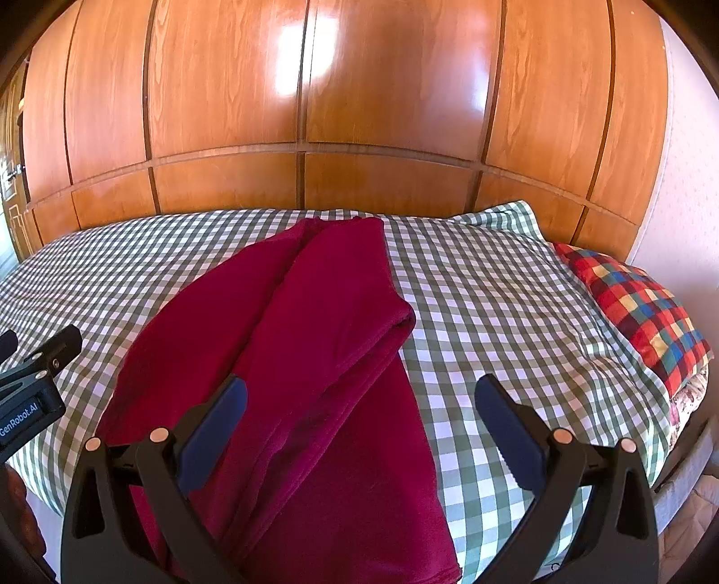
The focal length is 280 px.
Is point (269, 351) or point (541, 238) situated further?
point (541, 238)

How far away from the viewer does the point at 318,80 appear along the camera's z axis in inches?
16.92

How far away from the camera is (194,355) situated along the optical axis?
0.23m

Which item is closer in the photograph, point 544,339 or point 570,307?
point 544,339

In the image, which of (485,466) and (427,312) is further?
(427,312)

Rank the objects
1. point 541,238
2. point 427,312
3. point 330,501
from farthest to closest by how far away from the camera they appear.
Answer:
point 541,238 → point 427,312 → point 330,501

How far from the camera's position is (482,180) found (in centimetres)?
56.8

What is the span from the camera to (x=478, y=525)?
146 millimetres

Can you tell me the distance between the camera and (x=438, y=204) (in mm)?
611

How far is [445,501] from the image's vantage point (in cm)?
16.5

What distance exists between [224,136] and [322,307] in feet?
1.73

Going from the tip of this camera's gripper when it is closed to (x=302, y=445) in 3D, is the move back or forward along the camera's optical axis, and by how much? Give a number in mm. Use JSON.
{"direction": "forward", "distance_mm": 53}

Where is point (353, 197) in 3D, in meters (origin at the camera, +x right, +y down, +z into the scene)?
(-0.010, -0.241, 0.601)

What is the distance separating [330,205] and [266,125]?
0.805 feet

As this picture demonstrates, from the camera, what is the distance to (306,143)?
1.717ft

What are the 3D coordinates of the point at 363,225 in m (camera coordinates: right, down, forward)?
(0.008, -0.116, 0.404)

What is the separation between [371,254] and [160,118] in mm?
655

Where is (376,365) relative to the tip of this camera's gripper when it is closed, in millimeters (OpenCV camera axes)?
(15, 18, 108)

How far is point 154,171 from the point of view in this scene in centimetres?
52.1

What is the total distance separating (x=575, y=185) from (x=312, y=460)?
86.6 cm

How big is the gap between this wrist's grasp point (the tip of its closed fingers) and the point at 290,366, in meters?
0.10

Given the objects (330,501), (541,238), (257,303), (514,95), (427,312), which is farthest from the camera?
(541,238)

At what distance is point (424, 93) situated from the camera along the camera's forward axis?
0.45m

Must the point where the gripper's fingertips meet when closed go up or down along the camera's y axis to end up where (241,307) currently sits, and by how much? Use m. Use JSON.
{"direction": "up", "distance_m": 0.032}

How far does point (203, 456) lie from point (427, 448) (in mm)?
169

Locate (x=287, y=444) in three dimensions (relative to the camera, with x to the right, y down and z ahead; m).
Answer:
(-0.052, 0.105, 0.181)

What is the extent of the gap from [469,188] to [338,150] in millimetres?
318
